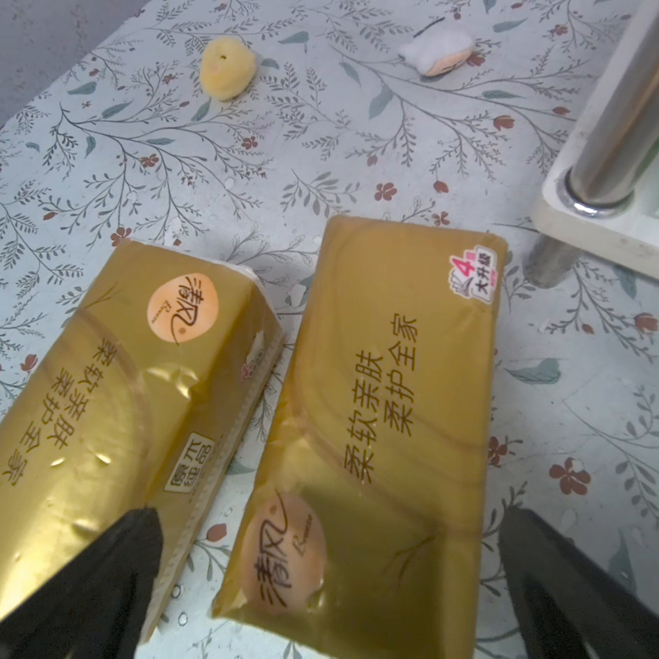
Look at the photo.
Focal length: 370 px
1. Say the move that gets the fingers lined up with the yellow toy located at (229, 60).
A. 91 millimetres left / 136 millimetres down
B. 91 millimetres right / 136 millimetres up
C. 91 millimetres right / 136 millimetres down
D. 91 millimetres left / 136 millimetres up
D. 91 millimetres left / 136 millimetres up
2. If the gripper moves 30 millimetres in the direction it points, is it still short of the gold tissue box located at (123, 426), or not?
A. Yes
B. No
A. Yes
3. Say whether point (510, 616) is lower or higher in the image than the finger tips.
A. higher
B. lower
B. lower
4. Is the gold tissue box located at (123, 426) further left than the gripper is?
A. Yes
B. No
A. Yes
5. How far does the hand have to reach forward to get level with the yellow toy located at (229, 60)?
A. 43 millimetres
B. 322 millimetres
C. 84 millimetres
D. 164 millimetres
B. 322 millimetres
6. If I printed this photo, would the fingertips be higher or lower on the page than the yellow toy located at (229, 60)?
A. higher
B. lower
B. lower
